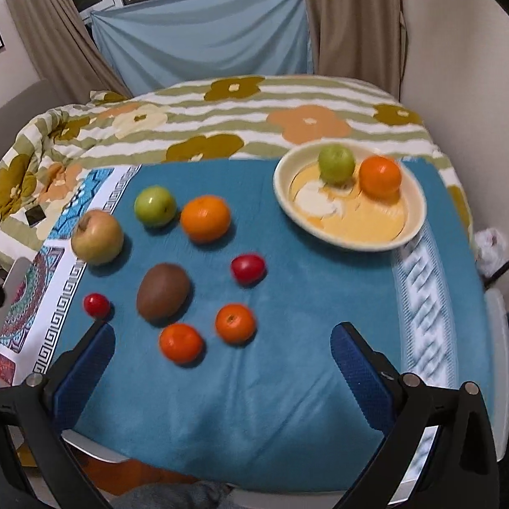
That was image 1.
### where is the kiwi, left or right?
left

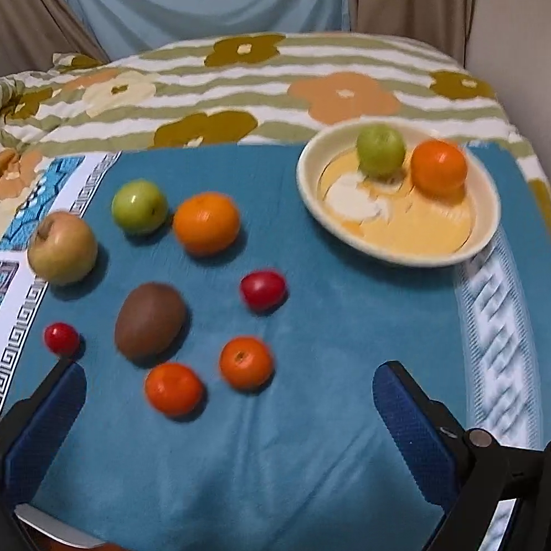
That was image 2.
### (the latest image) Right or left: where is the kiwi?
left

